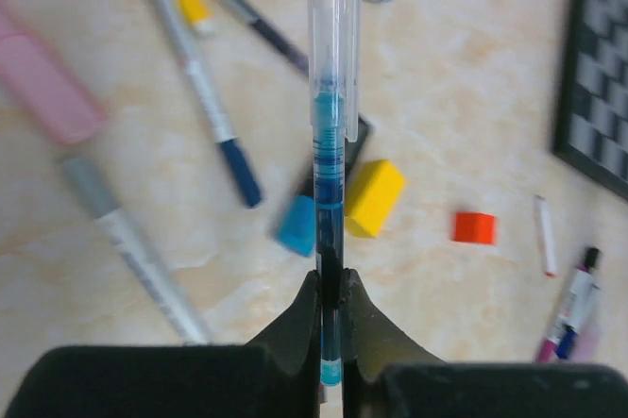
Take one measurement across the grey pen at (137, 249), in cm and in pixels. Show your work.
Physical size ≈ 1.5 cm
Edges: (124, 259), (148, 242)
Apparent size = √((148 - 124)² + (259 - 242)²) = 29 px
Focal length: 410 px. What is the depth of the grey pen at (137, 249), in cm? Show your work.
Distance from the camera = focal length × physical size / apparent size = 410 × 1.5 / 29 = 21.2 cm
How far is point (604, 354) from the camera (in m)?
0.507
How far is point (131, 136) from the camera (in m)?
0.216
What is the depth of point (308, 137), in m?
0.275
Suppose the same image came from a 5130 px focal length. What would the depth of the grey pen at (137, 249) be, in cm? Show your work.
Distance from the camera = focal length × physical size / apparent size = 5130 × 1.5 / 29 = 265.3 cm
